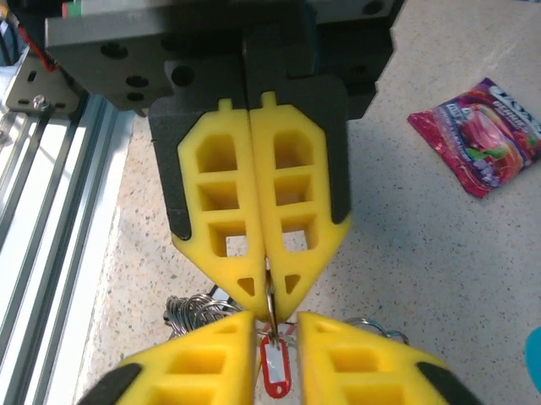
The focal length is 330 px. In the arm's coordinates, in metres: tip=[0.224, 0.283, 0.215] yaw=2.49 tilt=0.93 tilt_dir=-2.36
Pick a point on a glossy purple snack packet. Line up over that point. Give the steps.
Glossy purple snack packet: at (483, 135)
Going straight down, the gripper lands at: (275, 329)
Offset right in the picture ≈ 0.279 m
Offset up in the picture ≈ 0.231 m
Picture right, in the arm's axes = (cos(yaw), sin(yaw)) = (cos(2.49), sin(2.49)) = (-0.795, 0.606)
Picture up, in the arm's axes = (-sin(yaw), cos(yaw)) = (-0.606, -0.795)
Move = offset right × picture right + offset up × picture up = 0.279 × (-0.795, 0.606) + 0.231 × (-0.606, -0.795) = (-0.362, -0.015) m
Goal = tip + move = (0.224, 0.283) + (-0.362, -0.015) = (-0.138, 0.268) m
Length of the move = √((-0.362)² + (-0.015)²) = 0.362 m
Lined up before the move (within 0.02 m)? 0.362 ≥ 0.02, so no
